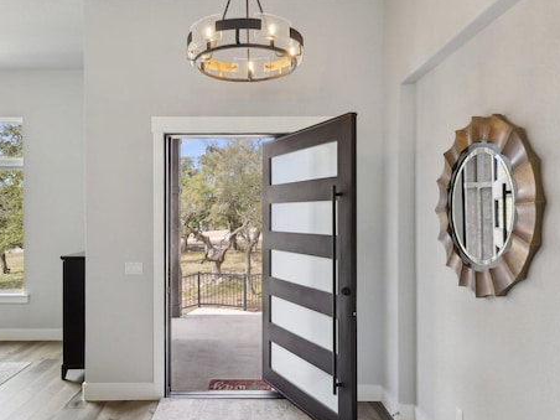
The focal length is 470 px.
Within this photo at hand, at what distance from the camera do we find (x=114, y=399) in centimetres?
382

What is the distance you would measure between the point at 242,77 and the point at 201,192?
564cm

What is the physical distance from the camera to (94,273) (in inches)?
151

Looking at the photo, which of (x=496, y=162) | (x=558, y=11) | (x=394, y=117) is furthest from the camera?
(x=394, y=117)

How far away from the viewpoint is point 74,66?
5.62 meters

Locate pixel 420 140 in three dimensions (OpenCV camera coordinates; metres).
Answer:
(1.01, -0.50, 3.55)

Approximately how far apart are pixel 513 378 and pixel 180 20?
11.4 feet

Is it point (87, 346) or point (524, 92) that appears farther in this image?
point (87, 346)

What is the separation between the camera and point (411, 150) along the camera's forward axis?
3.65 metres

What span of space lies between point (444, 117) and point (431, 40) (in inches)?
19.0

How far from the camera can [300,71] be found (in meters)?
4.03

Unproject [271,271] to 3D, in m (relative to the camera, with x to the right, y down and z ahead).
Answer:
(-0.08, 0.54, 4.12)

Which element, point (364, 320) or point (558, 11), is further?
point (364, 320)

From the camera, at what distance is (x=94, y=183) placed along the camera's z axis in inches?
152

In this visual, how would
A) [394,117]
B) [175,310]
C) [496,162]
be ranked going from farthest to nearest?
[175,310] → [394,117] → [496,162]

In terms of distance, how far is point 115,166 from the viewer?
388 centimetres

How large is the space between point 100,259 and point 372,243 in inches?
89.5

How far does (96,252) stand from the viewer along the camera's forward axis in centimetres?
385

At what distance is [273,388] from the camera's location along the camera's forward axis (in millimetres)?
4069

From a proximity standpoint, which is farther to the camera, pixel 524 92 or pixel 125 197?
pixel 125 197

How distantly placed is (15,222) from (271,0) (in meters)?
4.22

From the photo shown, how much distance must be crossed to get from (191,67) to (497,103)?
7.96 ft

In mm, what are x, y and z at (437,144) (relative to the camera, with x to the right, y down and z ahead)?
(1041, -435, 3266)
